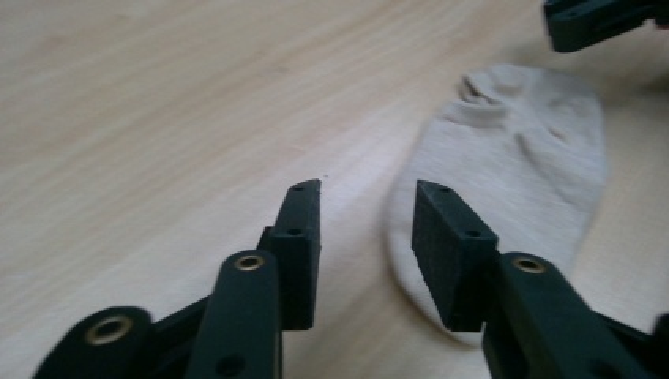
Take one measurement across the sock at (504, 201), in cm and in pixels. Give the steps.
Real size ≈ 8.4 cm
Opposite edges: (409, 163), (583, 233)
Size in pixels = √((583 − 409)² + (233 − 163)²) = 188 px
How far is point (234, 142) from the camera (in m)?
0.18
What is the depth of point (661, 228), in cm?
16.5
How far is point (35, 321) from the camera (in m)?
0.13
